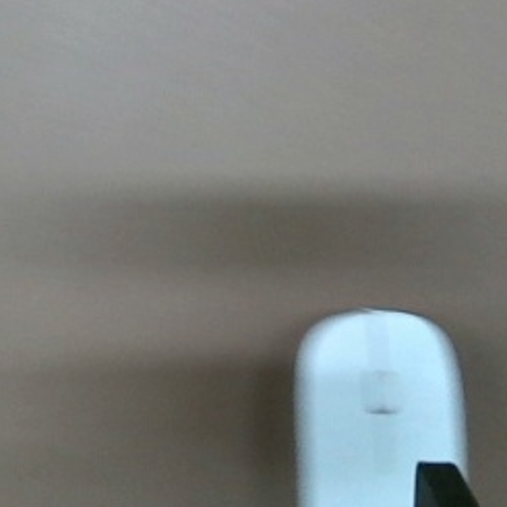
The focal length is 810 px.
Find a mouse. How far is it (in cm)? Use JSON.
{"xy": [377, 448], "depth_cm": 31.2}
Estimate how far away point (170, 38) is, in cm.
29.6
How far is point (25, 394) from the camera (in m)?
0.32
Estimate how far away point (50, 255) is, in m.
0.31
